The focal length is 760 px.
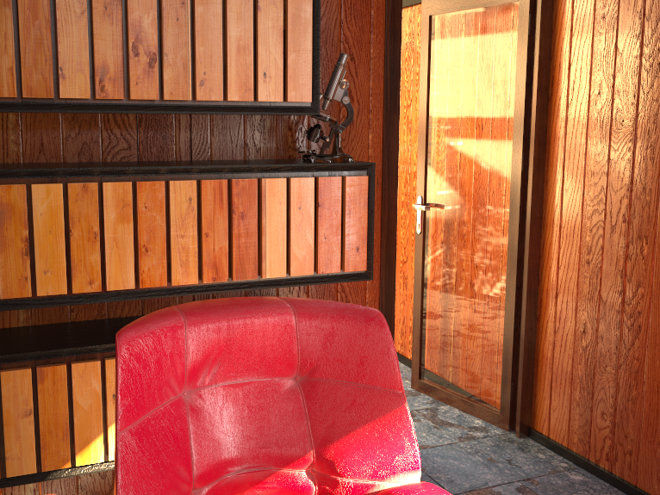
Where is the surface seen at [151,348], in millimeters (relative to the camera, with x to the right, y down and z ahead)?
(-333, 188, 1416)

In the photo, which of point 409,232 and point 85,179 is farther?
point 409,232

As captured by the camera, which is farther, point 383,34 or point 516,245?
point 516,245

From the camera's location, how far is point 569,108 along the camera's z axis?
2.99 m

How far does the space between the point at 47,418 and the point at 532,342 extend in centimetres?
198

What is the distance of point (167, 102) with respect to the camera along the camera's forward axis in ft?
7.17

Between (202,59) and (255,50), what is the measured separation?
0.58ft

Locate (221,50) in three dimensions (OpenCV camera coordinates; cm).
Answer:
(-31, -57, 220)

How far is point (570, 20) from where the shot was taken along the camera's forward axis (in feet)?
9.68

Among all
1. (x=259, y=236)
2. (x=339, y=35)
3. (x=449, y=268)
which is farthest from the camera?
(x=449, y=268)

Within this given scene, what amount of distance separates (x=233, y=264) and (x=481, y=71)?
161 centimetres

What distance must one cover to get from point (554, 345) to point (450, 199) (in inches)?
32.5

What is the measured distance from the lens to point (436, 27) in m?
3.53

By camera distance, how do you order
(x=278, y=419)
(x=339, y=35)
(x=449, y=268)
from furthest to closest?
(x=449, y=268), (x=339, y=35), (x=278, y=419)

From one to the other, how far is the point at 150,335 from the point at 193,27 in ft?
3.63

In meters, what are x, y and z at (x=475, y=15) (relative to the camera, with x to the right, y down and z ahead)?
(0.63, -1.01, 3.33)

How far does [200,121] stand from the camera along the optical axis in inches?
99.4

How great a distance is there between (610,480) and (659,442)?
30cm

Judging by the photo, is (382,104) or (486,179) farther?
(486,179)

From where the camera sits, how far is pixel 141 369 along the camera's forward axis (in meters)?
1.38

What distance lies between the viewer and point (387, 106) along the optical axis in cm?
279

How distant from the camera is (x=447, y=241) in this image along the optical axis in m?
3.59

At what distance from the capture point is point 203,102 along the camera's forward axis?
2229 millimetres
